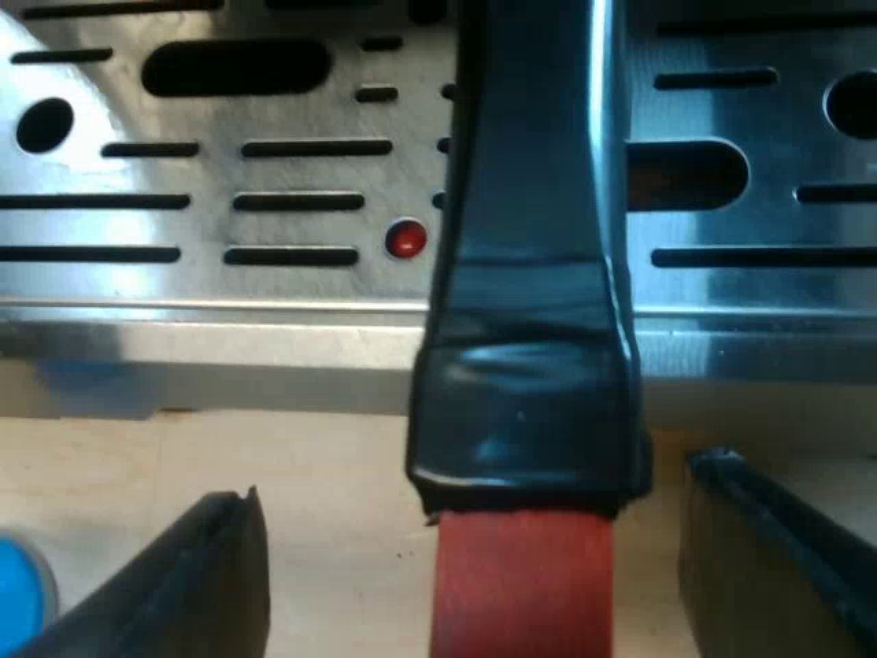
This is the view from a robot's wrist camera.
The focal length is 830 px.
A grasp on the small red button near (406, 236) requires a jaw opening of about 11 millimeters.
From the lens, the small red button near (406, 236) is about 215 millimeters away.
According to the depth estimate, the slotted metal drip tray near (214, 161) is 229 millimeters from the camera.
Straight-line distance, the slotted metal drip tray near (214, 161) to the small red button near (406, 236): 59 millimeters.
